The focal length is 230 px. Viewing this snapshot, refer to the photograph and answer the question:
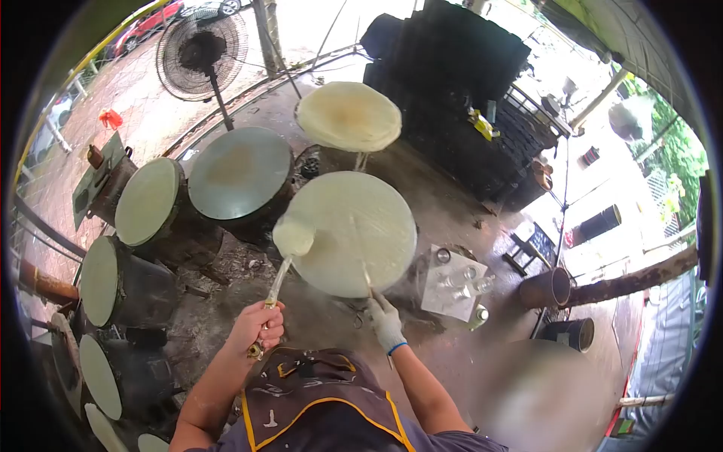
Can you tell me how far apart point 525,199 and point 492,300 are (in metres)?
0.915

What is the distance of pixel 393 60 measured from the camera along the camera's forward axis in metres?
1.404

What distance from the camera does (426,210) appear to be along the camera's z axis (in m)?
1.805

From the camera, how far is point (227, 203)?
636 mm

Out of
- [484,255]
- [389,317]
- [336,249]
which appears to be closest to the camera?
[389,317]

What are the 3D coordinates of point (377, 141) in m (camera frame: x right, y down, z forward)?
(0.049, -0.310, 0.772)

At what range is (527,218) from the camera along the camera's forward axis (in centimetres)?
189.8

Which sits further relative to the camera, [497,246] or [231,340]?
[497,246]

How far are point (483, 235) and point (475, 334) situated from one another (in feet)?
2.618

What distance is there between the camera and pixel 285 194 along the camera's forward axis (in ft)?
2.401

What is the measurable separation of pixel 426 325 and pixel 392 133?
1191 millimetres

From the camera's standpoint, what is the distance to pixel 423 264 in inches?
41.02

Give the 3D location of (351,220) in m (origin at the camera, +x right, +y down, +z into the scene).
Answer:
(-0.031, -0.023, 0.621)

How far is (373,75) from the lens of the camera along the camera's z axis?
1.504m

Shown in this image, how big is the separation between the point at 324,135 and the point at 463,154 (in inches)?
44.48

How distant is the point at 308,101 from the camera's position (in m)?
0.736

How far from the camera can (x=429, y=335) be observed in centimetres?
138.9

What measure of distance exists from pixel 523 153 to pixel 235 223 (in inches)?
70.59

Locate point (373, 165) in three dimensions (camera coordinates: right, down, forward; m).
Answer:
(0.081, -0.517, 1.815)

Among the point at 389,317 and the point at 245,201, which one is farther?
the point at 245,201

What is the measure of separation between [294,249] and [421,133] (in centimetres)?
142.5

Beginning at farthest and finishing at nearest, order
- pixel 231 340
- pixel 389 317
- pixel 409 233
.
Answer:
pixel 409 233, pixel 389 317, pixel 231 340

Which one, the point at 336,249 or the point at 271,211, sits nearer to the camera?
the point at 336,249
